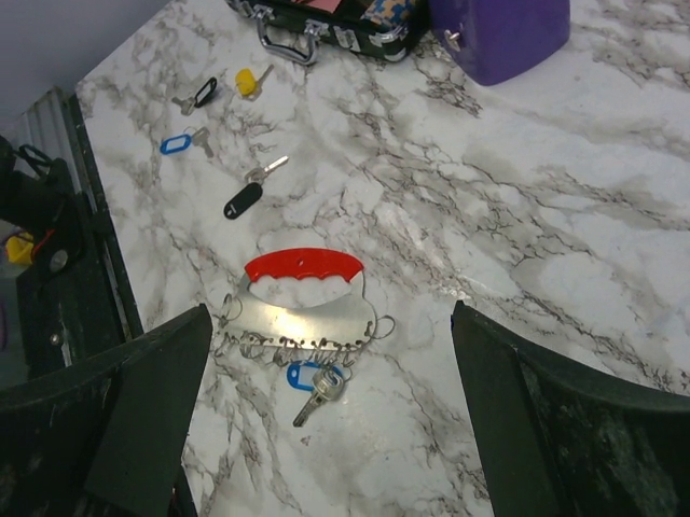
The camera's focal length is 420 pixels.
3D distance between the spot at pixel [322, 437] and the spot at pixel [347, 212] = 7 in
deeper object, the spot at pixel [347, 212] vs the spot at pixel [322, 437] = the spot at pixel [347, 212]
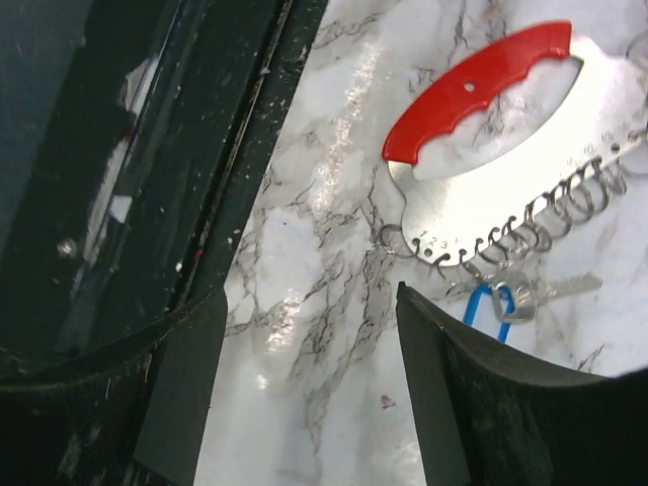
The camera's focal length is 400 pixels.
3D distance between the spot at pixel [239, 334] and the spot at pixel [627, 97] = 9 in
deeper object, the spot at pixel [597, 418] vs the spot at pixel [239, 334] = the spot at pixel [239, 334]
